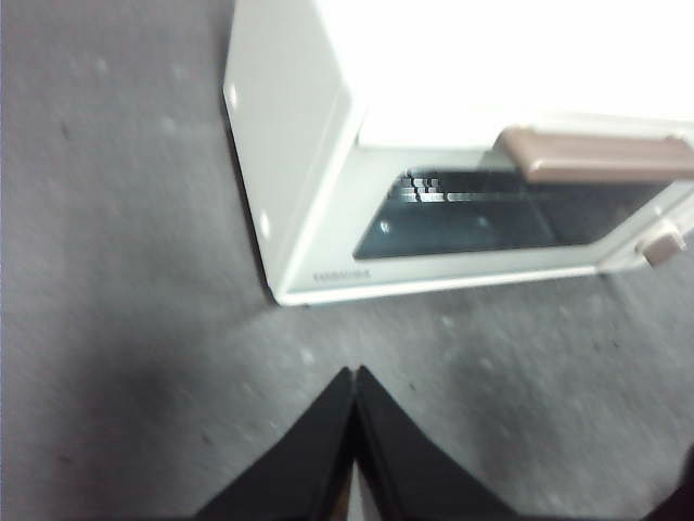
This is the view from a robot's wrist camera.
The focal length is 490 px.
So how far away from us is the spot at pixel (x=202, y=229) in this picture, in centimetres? Maybe 38.1 centimetres.
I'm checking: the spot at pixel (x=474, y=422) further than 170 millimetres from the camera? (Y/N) Y
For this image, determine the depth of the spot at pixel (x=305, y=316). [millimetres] I'd estimate 368 millimetres.
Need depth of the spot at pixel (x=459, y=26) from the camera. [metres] Looks like 0.242 metres.
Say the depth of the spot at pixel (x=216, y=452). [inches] Estimated at 11.7 inches.
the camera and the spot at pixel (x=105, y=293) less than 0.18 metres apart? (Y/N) N
